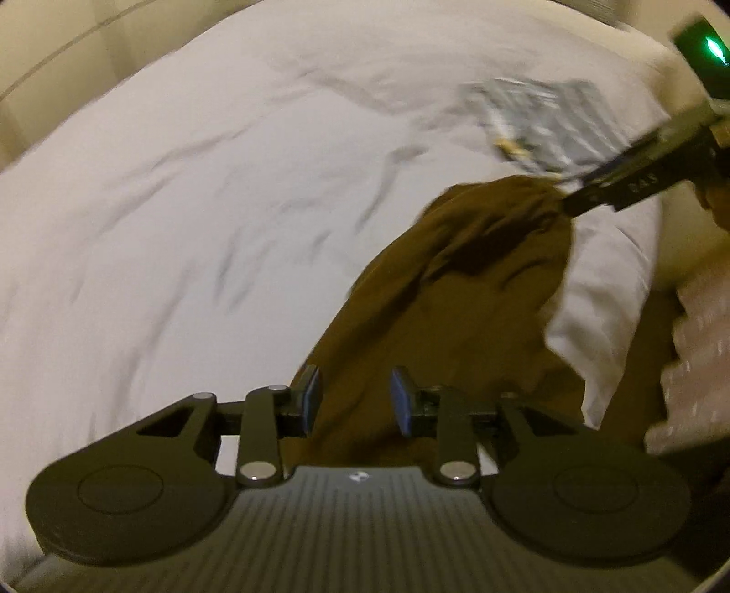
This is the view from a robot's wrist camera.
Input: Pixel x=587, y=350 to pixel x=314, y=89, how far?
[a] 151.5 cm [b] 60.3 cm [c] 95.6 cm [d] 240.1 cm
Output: [b] 60.3 cm
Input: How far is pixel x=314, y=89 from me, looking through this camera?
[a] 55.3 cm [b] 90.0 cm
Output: [a] 55.3 cm
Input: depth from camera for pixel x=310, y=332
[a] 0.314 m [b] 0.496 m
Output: [a] 0.314 m
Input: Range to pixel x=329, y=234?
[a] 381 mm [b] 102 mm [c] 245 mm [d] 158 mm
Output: [a] 381 mm
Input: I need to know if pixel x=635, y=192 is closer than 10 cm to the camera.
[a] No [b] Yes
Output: [a] No
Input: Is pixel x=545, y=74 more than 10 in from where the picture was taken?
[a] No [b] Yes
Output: [b] Yes
